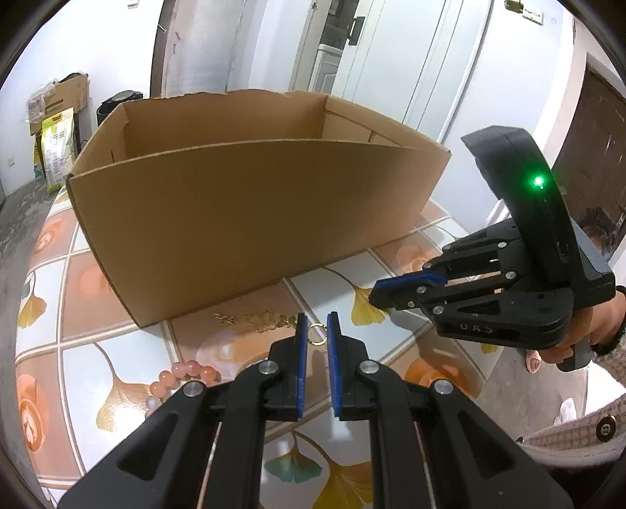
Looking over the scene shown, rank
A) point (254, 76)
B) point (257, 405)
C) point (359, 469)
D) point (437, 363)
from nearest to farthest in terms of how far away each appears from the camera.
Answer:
point (257, 405) < point (359, 469) < point (437, 363) < point (254, 76)

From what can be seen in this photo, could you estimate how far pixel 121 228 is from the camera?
3.20 inches

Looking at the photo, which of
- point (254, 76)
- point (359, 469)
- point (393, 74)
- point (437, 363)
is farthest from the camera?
point (254, 76)

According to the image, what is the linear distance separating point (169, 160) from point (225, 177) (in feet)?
0.091

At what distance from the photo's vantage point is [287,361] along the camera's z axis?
8.7 cm

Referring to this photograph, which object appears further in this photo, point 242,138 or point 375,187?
point 242,138

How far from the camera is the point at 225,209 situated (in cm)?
11.1

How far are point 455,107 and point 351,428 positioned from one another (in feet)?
3.255

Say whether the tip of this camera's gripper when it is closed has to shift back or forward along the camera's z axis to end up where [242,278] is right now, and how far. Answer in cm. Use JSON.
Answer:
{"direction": "forward", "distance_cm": 3.1}

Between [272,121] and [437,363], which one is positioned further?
[272,121]

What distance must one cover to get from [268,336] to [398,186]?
156 mm

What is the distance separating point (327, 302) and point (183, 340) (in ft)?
0.364

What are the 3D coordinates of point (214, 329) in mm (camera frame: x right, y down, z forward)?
(-67, 44, 150)

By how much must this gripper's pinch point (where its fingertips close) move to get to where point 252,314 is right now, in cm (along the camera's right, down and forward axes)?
(-4.3, 0.1, 3.4)

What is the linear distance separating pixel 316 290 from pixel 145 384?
14.6 cm

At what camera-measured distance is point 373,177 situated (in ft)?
0.518

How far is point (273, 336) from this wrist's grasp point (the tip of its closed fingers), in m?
0.040

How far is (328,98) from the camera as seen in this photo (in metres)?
0.308

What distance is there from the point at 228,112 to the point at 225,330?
0.858ft

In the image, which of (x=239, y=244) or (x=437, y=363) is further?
(x=437, y=363)

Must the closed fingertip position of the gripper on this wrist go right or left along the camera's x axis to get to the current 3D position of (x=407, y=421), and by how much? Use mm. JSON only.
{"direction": "right", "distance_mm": 26}

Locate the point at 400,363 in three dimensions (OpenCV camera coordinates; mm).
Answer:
(64, 73, 161)

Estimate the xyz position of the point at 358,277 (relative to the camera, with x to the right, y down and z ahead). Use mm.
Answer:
(39, 12, 213)

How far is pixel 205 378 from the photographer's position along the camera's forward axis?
0.121 meters

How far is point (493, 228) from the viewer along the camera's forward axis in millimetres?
157

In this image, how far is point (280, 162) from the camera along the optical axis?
0.356 feet

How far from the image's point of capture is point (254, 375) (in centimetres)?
7.5
